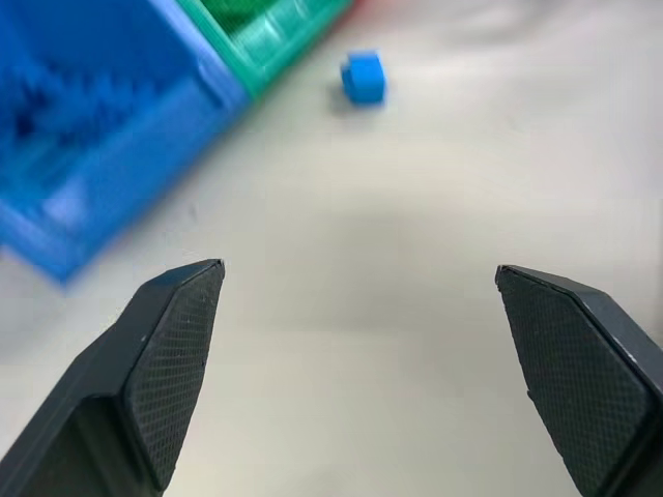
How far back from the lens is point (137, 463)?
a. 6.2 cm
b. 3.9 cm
a
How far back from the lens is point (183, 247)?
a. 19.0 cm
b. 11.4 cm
a
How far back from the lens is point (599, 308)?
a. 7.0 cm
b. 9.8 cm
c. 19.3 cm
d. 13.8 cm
a
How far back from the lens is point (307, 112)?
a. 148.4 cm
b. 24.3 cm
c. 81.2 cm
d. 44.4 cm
b
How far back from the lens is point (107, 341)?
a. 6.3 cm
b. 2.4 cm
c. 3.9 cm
a
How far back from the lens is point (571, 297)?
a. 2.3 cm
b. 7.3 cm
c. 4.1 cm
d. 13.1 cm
b
